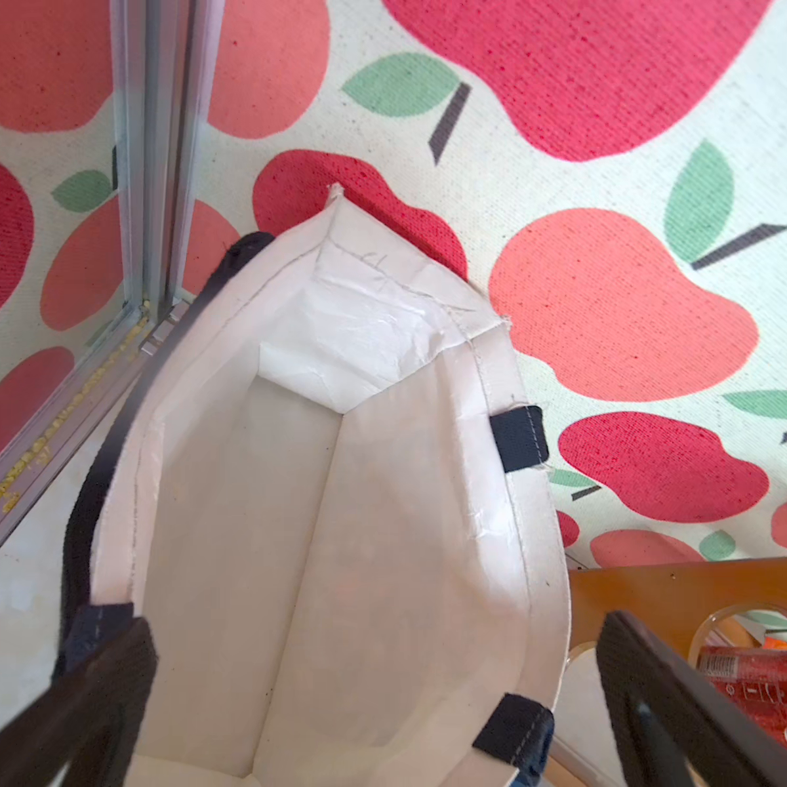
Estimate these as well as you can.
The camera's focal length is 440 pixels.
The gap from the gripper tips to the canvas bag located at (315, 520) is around 365 mm.
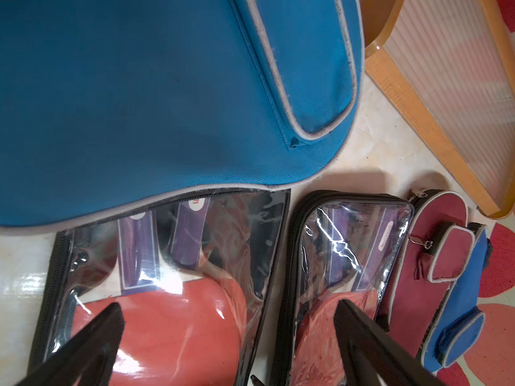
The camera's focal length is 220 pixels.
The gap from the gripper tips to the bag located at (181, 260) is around 76 mm.
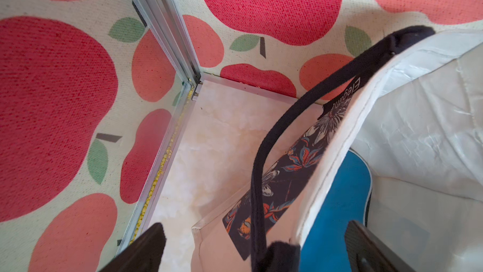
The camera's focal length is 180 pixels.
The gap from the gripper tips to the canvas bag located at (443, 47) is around 206 mm.
